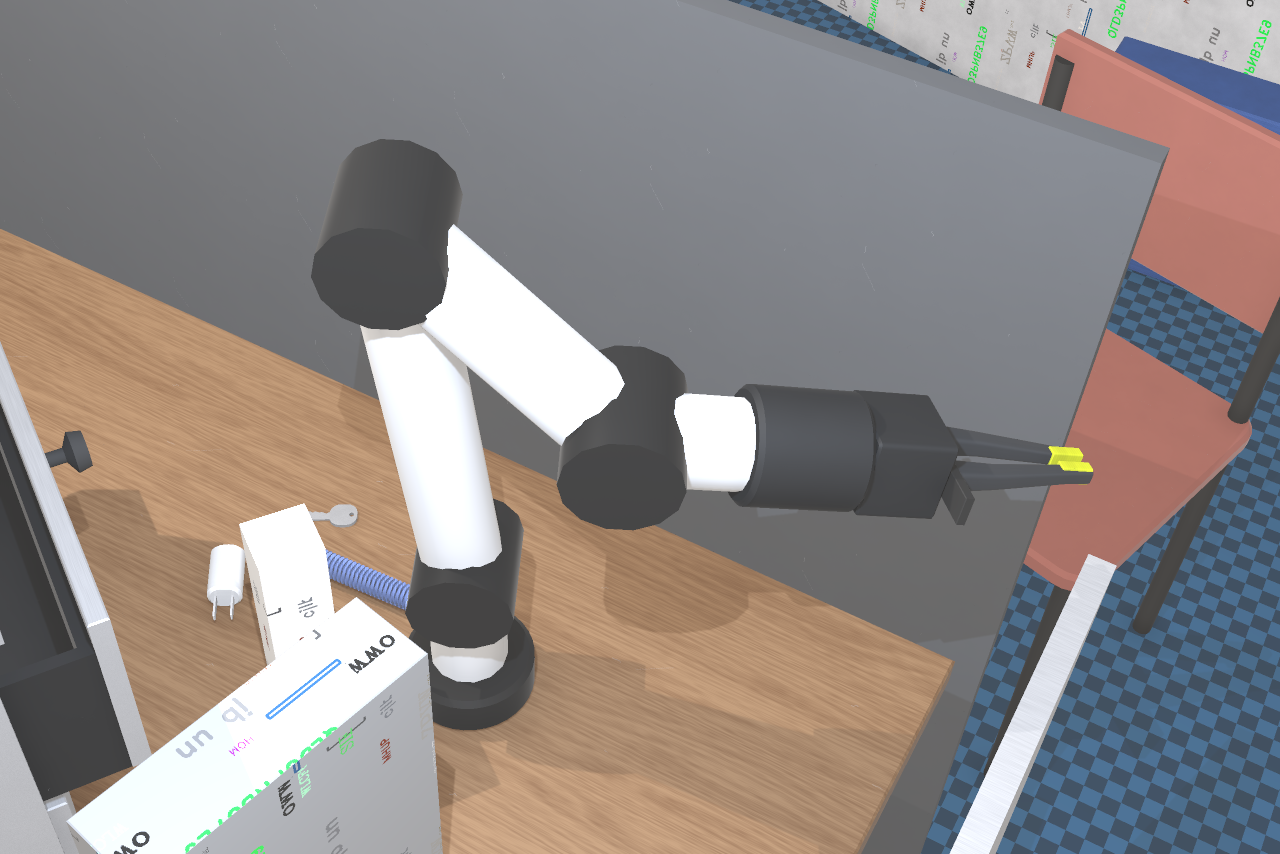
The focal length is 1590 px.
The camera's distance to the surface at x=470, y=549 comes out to one hundred four centimetres.
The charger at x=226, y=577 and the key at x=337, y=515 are eleven centimetres apart.
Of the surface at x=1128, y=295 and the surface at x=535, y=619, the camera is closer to the surface at x=535, y=619.
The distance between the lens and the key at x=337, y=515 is one hundred twenty-eight centimetres.
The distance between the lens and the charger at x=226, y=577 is one hundred twenty centimetres.
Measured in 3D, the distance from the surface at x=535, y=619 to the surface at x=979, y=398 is thirty-eight centimetres.
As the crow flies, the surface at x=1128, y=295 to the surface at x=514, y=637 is two hundred eleven centimetres.
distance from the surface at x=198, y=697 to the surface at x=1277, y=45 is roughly two hundred forty-four centimetres
